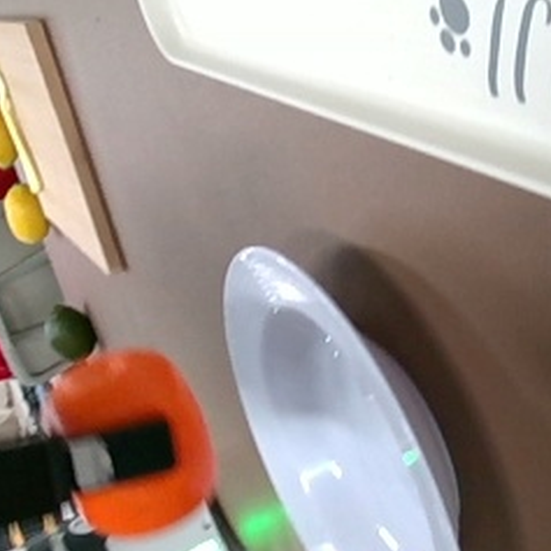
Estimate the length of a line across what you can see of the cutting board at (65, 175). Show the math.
Physical size ≈ 24.6 cm
Edge pixels: (9, 22), (99, 268)
Size in the image = √((99 - 9)² + (268 - 22)²) = 262 px
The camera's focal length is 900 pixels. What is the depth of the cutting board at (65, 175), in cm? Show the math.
Depth = focal length × physical size / size in the image = 900 × 24.6 / 262 = 84.5 cm
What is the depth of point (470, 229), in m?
0.301
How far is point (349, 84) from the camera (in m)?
0.330
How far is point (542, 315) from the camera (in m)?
0.283
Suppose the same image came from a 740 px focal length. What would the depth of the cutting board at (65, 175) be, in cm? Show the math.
Depth = focal length × physical size / size in the image = 740 × 24.6 / 262 = 69.5 cm
